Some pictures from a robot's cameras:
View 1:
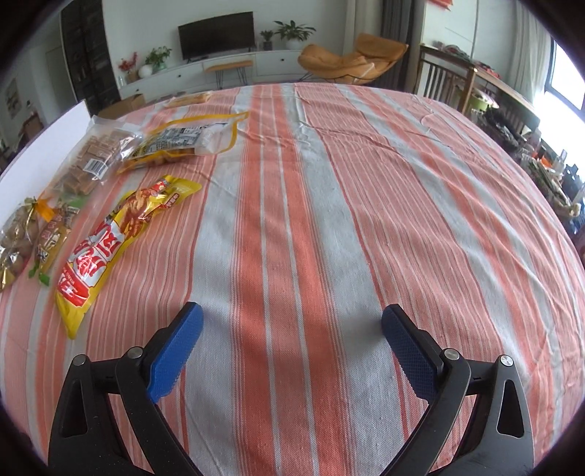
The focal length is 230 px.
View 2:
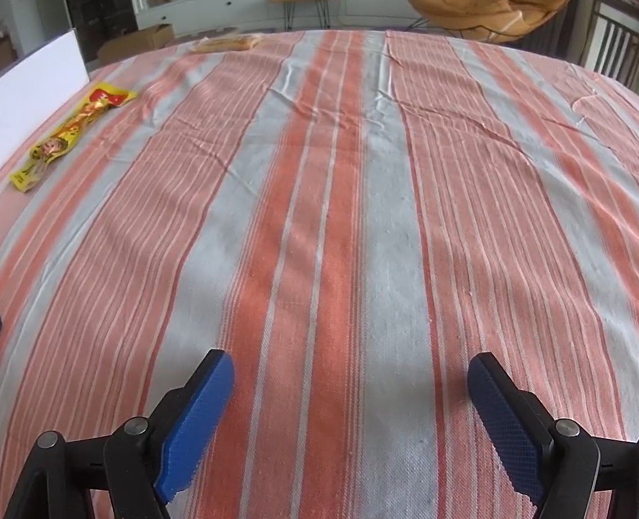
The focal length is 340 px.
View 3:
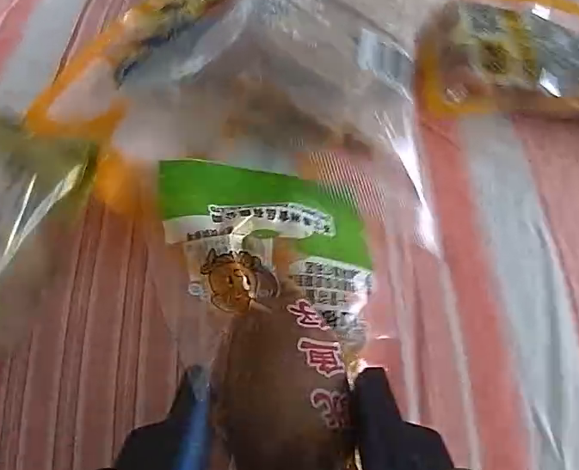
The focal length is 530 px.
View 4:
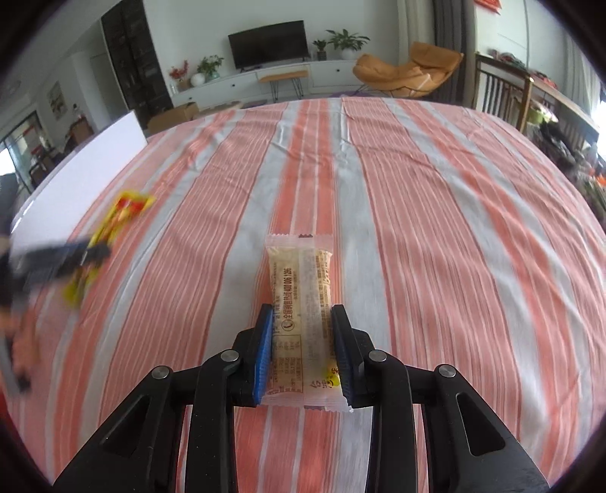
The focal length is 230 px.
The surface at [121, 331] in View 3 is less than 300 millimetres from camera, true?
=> Yes.
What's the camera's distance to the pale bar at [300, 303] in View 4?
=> About 118 millimetres.
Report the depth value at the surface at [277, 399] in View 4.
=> About 93 millimetres.
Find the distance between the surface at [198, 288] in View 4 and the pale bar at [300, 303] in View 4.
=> About 79 millimetres.
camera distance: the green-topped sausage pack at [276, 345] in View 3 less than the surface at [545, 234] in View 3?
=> Yes.
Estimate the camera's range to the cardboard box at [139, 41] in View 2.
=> About 2008 millimetres.
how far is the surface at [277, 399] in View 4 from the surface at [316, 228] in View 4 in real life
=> About 119 millimetres.
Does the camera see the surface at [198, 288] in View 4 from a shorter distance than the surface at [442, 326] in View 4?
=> No.
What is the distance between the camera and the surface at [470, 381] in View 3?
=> About 141 millimetres.
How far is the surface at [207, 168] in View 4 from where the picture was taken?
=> About 266 millimetres.
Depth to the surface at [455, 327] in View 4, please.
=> About 108 millimetres.
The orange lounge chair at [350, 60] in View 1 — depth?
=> About 1184 millimetres.
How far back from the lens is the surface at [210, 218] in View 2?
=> About 171 millimetres.
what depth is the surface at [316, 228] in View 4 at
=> About 172 millimetres.
